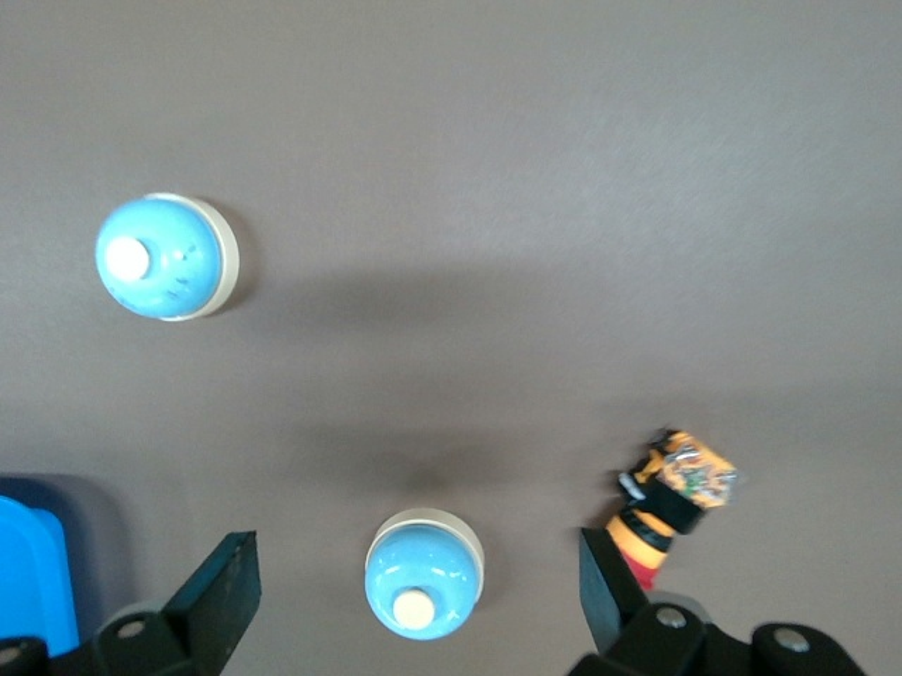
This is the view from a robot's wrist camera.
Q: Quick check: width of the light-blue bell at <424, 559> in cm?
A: 5.9
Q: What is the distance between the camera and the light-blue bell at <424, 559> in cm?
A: 26.6
